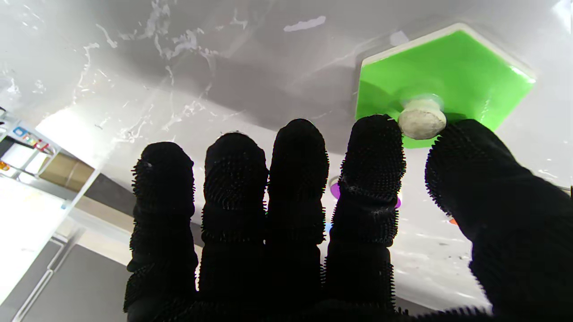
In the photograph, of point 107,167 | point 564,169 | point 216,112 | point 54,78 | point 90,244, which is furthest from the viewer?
point 90,244

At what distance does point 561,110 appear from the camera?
0.069 m

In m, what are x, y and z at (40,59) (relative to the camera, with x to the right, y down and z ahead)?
(-0.148, -0.064, 0.147)

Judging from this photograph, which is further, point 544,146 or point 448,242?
point 448,242

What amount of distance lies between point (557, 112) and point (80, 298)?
2.419ft

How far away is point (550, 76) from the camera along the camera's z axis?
0.062 metres

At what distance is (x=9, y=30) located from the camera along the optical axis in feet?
0.424

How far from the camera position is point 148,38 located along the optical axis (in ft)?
0.329

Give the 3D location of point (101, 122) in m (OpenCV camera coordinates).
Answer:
(-0.152, -0.034, 0.204)

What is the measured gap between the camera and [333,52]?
78 mm

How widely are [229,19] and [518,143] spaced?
4.21 inches

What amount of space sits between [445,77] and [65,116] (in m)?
0.291

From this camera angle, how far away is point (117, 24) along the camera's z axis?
99mm

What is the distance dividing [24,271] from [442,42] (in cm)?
81.3

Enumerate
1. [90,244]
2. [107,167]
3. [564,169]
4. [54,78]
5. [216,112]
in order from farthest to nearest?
1. [90,244]
2. [107,167]
3. [54,78]
4. [216,112]
5. [564,169]

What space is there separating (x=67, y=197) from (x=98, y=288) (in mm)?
4232

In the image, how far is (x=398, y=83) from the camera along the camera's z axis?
7.7cm

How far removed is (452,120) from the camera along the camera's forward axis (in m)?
0.080

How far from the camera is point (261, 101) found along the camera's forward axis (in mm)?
111

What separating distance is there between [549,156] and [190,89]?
0.148m

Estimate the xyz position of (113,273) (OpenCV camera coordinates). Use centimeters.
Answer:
(-37.9, 24.5, 54.1)

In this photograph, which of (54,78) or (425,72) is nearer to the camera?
(425,72)

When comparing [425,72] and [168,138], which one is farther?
[168,138]
